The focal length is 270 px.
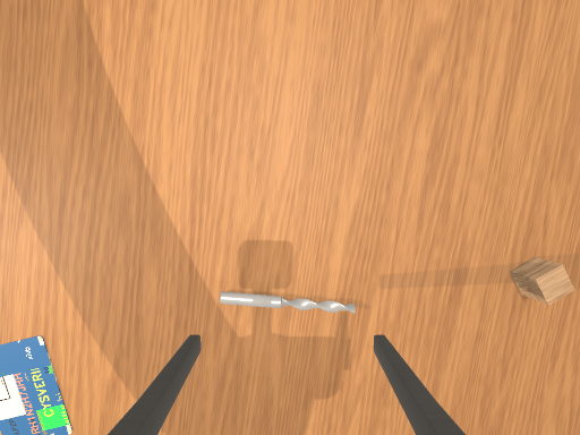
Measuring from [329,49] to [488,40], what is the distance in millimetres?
126

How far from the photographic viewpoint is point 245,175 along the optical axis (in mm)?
215

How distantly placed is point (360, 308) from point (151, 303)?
170 millimetres

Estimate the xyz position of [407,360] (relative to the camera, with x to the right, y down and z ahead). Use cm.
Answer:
(10.0, 12.2, 23.3)

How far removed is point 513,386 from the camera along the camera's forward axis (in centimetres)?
24.0

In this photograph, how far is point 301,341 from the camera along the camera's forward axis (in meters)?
0.228

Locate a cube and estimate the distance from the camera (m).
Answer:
(543, 280), 0.208 m

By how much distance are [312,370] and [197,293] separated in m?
0.115

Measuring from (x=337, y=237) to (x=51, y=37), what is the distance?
0.851 feet

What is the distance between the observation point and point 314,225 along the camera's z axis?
0.221 m

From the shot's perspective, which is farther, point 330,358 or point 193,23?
point 330,358

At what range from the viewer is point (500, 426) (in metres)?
0.242

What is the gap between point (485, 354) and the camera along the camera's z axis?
236 mm

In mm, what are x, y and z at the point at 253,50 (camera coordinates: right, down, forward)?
(-28, -126, 208)

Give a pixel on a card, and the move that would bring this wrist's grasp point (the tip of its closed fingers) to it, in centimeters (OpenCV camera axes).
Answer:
(30, 391), offset (-20.7, 7.1, 7.1)

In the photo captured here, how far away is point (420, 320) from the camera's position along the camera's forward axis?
0.231 metres

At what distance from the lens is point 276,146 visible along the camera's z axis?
0.703ft
